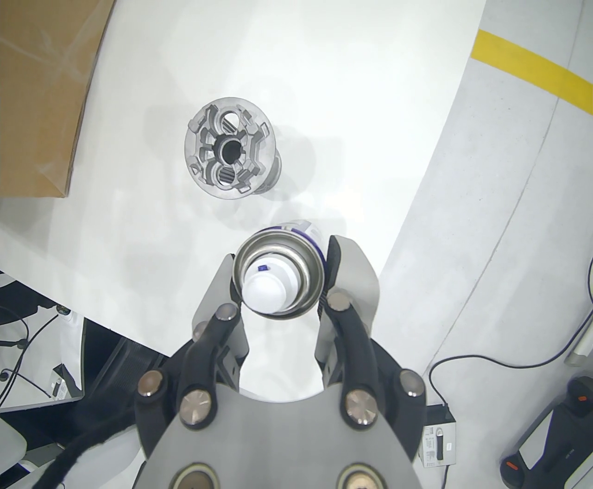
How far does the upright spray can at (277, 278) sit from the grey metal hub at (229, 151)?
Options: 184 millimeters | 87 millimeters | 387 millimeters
87 millimeters
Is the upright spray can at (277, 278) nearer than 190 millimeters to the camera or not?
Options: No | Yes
Yes
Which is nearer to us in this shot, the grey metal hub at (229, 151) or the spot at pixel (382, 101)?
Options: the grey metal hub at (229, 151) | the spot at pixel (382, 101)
the grey metal hub at (229, 151)
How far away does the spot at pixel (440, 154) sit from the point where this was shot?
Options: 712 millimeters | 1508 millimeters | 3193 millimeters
712 millimeters
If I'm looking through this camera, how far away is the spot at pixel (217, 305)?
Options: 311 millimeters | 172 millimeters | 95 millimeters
95 millimeters
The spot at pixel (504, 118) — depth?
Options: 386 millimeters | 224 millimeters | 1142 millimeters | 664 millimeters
664 millimeters
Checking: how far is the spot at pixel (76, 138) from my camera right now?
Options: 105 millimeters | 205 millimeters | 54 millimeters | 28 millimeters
205 millimeters
